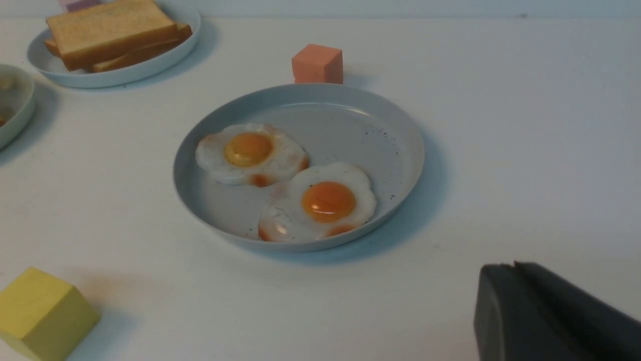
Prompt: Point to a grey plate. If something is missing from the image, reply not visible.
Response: (400, 130)

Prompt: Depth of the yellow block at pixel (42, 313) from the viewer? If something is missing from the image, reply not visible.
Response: About 23 centimeters.

